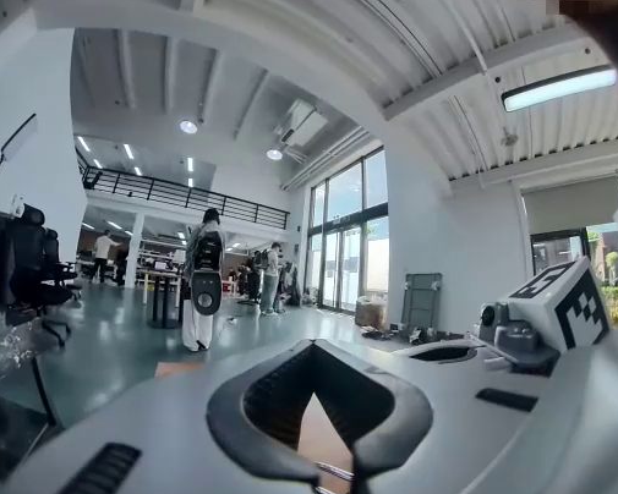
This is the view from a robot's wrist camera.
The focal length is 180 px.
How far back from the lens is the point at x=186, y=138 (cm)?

About 540.9 centimeters

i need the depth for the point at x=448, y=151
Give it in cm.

About 201.9 centimeters

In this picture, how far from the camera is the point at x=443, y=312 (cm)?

About 251.6 centimeters

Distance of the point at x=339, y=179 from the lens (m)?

About 5.984 meters

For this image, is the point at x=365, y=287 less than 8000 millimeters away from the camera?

Yep

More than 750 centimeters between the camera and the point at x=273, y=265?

Nope

